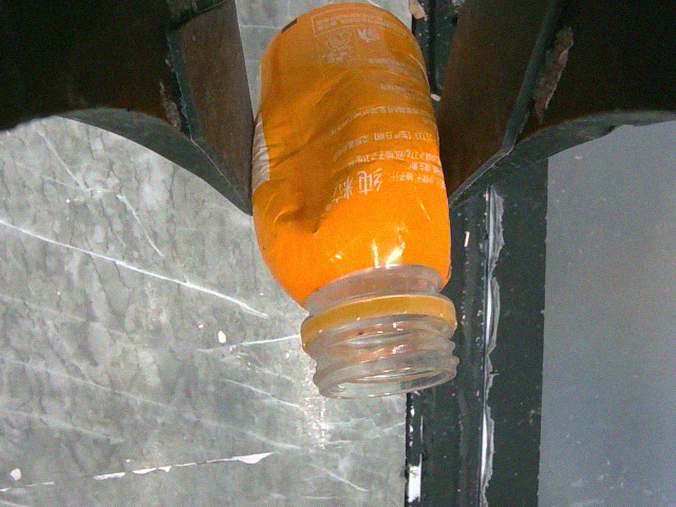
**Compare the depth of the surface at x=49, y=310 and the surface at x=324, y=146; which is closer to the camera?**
the surface at x=324, y=146

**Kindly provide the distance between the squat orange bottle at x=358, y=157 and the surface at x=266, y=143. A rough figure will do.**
about 3 cm

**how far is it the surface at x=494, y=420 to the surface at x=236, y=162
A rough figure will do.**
about 31 cm

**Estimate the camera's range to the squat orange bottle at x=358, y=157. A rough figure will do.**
about 10 cm

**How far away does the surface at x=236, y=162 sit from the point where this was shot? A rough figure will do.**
about 11 cm

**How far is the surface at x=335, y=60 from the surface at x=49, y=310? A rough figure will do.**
about 23 cm

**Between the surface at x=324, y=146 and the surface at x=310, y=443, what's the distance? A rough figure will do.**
about 25 cm

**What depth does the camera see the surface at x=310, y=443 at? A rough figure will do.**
about 29 cm

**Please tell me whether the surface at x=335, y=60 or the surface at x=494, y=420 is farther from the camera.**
the surface at x=494, y=420

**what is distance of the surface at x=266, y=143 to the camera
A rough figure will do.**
about 12 cm

